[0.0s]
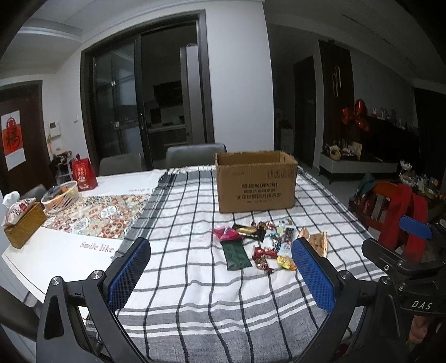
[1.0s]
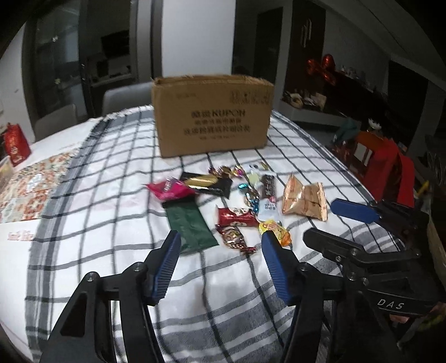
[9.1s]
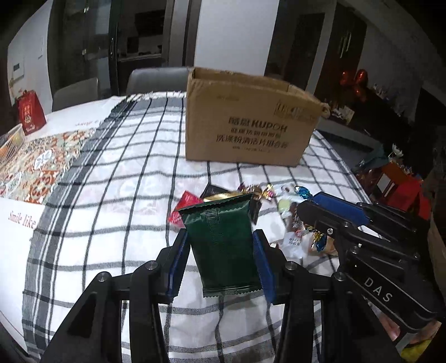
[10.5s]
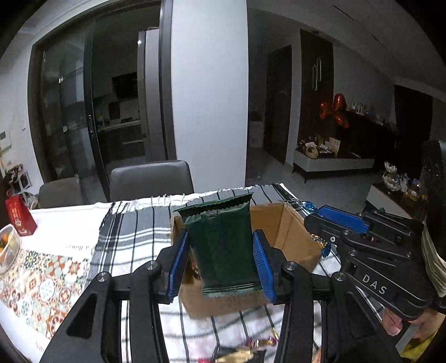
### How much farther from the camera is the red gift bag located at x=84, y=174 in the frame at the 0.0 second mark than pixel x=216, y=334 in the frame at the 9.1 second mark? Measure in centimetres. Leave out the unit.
60.4

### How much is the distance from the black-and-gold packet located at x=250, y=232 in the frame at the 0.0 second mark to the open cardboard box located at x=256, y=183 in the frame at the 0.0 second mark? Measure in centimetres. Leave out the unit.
13.6

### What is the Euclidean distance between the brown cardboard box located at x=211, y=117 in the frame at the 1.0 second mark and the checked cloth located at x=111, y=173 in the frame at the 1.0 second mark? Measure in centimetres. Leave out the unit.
23.0

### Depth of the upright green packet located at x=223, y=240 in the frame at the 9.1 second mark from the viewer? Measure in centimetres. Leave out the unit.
11.7

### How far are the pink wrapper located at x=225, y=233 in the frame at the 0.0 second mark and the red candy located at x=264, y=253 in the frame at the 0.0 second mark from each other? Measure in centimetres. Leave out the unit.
10.0

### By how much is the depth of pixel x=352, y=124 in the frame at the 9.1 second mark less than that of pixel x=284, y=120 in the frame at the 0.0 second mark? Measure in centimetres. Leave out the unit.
148.9

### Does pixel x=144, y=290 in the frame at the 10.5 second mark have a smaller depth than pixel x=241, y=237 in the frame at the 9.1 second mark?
yes

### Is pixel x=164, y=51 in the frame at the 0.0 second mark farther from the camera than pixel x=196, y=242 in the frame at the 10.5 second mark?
yes

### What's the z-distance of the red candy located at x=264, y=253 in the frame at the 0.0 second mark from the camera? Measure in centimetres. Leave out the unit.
34.4

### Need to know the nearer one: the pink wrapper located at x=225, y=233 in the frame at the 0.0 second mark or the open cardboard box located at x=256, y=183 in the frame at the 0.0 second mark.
pink wrapper

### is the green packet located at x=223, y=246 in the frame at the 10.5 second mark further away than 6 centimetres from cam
yes

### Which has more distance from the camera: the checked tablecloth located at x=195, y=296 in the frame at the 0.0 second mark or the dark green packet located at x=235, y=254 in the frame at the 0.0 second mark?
dark green packet

